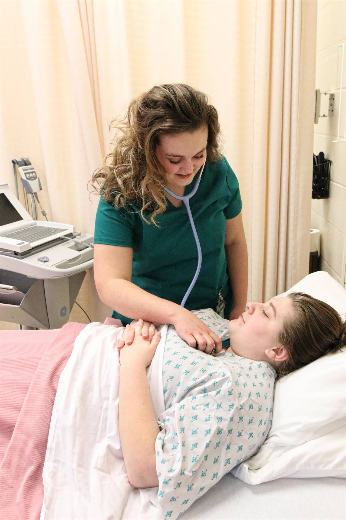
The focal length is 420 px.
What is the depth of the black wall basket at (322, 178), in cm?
223.4
